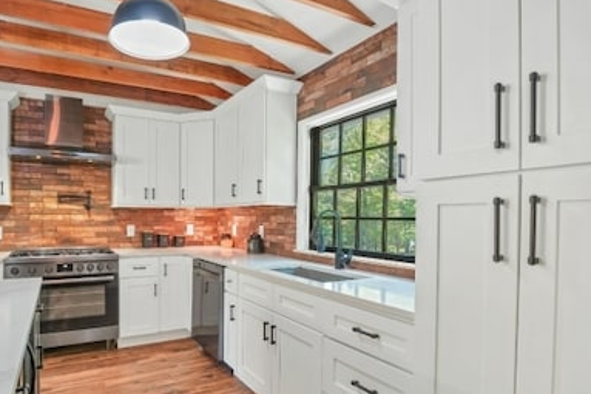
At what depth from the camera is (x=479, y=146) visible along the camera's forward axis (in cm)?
135

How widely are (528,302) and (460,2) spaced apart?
100cm

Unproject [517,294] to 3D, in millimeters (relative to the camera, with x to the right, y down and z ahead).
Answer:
(633, 294, 1240)

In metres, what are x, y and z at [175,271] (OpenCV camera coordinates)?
(-1.26, 0.76, 3.64)

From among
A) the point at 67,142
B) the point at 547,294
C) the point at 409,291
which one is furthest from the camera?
the point at 67,142

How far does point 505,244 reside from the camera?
127 cm

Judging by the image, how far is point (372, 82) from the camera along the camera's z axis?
2812mm

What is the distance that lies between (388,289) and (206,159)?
2627 mm

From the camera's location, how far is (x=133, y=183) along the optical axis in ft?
12.5

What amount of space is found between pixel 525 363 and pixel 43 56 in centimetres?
399

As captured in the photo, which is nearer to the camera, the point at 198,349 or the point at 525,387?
the point at 525,387

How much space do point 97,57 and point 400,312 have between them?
9.64 feet

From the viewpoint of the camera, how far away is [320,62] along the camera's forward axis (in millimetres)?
3281

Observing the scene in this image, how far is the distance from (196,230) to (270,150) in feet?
5.77

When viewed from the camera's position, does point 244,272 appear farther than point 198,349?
No

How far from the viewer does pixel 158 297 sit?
353cm

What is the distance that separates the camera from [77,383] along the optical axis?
255 centimetres

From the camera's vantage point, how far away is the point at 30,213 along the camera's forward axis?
3.47 metres

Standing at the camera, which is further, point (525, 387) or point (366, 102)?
point (366, 102)

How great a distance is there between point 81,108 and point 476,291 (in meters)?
3.80

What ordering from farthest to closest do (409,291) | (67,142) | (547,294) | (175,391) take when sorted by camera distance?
(67,142)
(175,391)
(409,291)
(547,294)

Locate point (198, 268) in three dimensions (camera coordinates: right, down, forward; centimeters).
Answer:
(-96, 69, 347)

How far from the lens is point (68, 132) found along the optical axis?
3497 mm
